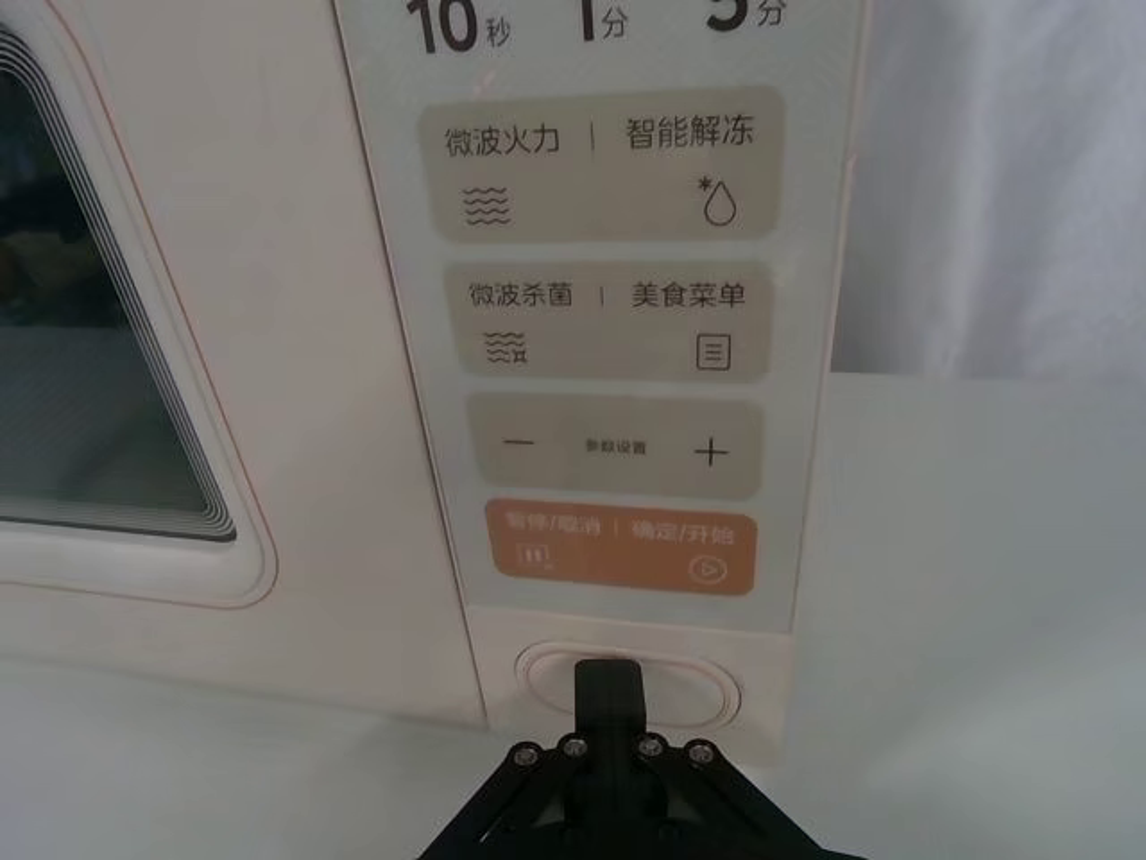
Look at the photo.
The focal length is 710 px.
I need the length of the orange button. 58 millimetres.
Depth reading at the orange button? 153 millimetres.
